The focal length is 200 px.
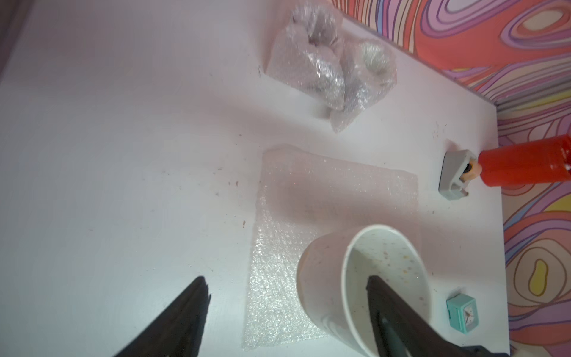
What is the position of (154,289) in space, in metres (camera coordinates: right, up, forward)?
(-0.179, -0.145, 0.272)

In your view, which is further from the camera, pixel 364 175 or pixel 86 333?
pixel 364 175

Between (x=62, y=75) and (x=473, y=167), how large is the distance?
0.787 m

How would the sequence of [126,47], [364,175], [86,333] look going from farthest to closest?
[364,175] → [126,47] → [86,333]

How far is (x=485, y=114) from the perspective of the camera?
2.086 ft

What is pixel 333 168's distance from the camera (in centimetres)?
39.8

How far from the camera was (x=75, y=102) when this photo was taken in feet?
0.870

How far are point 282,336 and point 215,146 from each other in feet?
1.013

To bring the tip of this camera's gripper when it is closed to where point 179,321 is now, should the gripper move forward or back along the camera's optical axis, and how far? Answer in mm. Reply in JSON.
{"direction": "back", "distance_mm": 25}

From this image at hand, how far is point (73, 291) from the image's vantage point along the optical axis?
0.796ft

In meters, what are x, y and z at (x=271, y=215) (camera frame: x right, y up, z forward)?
(-0.023, -0.064, 0.342)

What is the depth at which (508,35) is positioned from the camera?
48.2 centimetres

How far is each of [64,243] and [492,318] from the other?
2.979 ft

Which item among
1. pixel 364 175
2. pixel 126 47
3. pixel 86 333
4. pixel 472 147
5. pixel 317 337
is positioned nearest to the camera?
pixel 86 333

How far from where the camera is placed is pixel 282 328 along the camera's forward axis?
12.88 inches

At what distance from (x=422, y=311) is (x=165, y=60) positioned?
431 millimetres

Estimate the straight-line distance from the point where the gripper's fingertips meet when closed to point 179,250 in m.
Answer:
0.251

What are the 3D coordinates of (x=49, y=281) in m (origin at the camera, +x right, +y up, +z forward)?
(-0.281, -0.118, 0.236)

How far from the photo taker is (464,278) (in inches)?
19.84

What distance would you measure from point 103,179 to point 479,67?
2.982ft

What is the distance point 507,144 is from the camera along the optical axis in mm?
660

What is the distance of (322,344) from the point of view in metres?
0.348

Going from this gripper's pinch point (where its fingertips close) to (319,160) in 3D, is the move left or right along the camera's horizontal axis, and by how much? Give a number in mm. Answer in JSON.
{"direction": "right", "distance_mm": 65}

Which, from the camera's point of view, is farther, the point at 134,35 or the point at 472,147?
the point at 472,147

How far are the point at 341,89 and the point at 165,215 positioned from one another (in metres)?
0.322

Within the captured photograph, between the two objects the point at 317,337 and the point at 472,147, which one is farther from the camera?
the point at 472,147

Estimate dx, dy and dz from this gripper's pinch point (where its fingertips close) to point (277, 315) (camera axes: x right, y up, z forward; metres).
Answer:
(-0.014, -0.164, 0.231)
